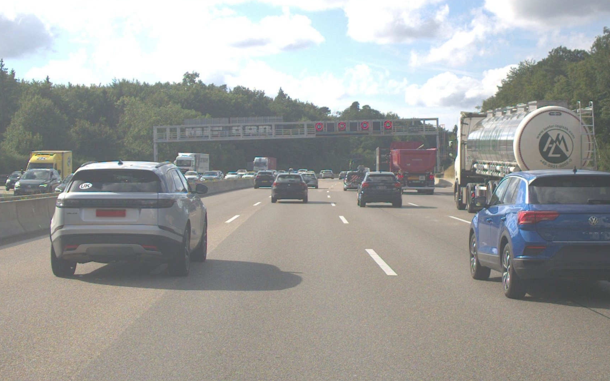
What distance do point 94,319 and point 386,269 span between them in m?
7.30

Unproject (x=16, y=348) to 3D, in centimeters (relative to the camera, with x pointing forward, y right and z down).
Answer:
(1050, -248, 134)

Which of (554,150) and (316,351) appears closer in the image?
(316,351)

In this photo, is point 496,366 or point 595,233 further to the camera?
point 595,233

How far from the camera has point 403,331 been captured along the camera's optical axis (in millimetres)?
11780

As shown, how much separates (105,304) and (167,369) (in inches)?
188

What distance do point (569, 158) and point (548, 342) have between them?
2423 centimetres

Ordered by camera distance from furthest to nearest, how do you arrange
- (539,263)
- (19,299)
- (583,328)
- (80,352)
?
(19,299) > (539,263) > (583,328) > (80,352)

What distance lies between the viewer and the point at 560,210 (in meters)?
12.9

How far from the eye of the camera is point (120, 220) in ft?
49.2

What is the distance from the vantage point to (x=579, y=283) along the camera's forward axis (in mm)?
12696

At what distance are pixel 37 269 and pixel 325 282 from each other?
4.67 m

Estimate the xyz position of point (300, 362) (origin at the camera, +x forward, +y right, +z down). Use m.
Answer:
(9.84, -0.04, 1.37)

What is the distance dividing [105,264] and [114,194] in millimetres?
892

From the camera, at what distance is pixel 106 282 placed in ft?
54.4

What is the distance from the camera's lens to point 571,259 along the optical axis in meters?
12.7

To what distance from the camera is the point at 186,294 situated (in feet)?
49.3

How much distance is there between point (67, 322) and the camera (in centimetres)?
1225

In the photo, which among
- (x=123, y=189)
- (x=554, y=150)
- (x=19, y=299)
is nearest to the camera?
(x=19, y=299)

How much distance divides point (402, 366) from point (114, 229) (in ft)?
20.8

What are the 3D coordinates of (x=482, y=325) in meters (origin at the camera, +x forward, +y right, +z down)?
(11.97, 1.73, 1.32)

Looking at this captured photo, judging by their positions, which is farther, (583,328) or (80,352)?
(583,328)

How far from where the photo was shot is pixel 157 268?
15.8 meters
